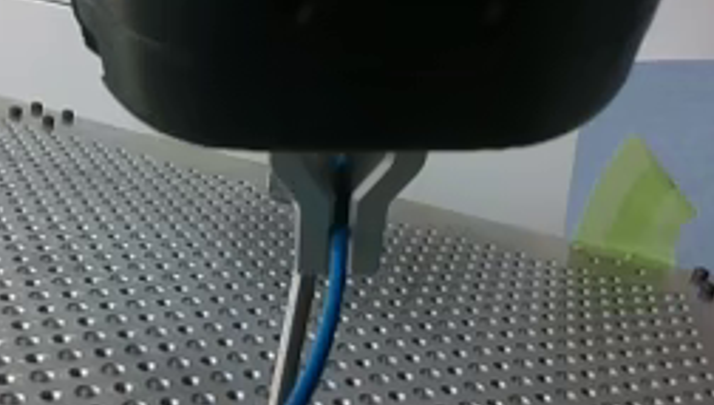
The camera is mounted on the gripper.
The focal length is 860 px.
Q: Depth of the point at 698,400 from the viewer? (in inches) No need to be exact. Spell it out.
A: seventeen inches
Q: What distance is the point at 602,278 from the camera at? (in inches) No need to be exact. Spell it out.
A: twenty-three inches
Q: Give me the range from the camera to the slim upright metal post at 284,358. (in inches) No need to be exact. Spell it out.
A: eleven inches
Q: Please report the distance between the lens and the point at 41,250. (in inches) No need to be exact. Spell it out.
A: seventeen inches
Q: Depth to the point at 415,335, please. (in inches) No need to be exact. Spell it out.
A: seventeen inches
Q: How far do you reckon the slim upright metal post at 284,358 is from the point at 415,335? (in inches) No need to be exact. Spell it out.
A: seven inches
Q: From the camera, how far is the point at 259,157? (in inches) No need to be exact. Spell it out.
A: twenty-seven inches
